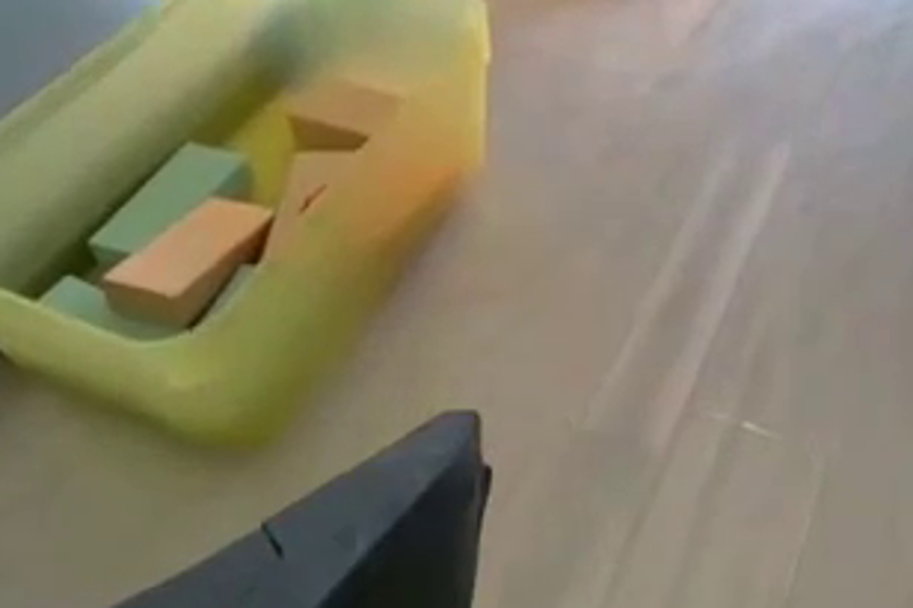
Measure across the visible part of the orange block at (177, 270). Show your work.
Actual size ≈ 5.9 cm
Opposite edges: (131, 315), (247, 204)
Size in the image = sqrt((247 - 131)^2 + (315 - 204)^2) = 161 px
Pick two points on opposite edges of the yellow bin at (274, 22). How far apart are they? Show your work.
Actual size ≈ 13.9 cm
Opposite edges: (93, 51), (380, 299)
Size in the image = sqrt((380 - 93)^2 + (299 - 51)^2) = 379 px
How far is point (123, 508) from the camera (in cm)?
29.9
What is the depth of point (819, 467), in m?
0.300
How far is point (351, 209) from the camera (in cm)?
31.2
